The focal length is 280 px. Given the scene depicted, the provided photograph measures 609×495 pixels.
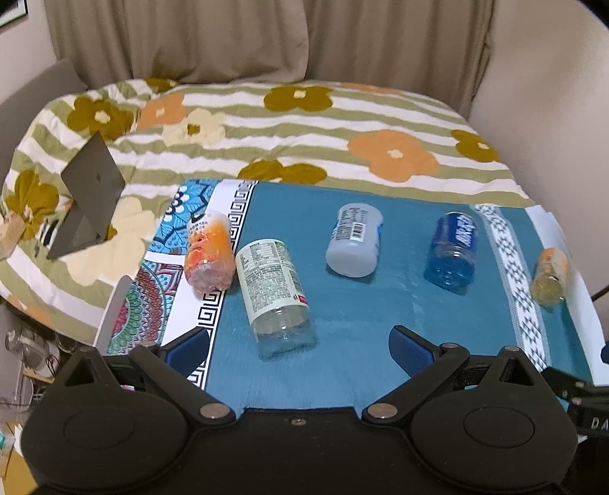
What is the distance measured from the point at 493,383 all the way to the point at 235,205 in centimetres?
39.4

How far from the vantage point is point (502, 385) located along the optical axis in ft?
0.198

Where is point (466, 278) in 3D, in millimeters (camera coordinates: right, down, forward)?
(205, 17, 305)

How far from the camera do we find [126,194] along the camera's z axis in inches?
27.71

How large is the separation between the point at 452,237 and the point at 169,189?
0.683m

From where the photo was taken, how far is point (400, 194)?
27.47 inches

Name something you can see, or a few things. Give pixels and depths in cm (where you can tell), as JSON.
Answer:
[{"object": "yellow-orange cup", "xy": [549, 276]}, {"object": "whitish cup", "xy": [355, 239], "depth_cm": 30.1}, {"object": "blue cup", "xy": [453, 248], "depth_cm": 29.8}, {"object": "teal cloth", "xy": [343, 343], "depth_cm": 29.7}, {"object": "orange cup", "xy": [209, 254], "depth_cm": 28.9}, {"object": "flowered quilt", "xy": [305, 126], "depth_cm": 85.7}]

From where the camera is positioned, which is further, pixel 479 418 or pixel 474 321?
pixel 474 321

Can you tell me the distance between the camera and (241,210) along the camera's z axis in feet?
1.321

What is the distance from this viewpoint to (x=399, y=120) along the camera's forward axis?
904 mm

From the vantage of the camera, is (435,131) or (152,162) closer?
(152,162)

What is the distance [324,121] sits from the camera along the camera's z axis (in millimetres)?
874

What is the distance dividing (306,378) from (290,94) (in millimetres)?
1036

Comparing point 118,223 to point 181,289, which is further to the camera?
point 118,223

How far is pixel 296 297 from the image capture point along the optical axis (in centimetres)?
26.6

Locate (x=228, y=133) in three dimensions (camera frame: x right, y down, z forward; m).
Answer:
(-0.237, -0.439, 0.862)

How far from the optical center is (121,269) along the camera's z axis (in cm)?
56.1

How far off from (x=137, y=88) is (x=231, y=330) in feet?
4.545
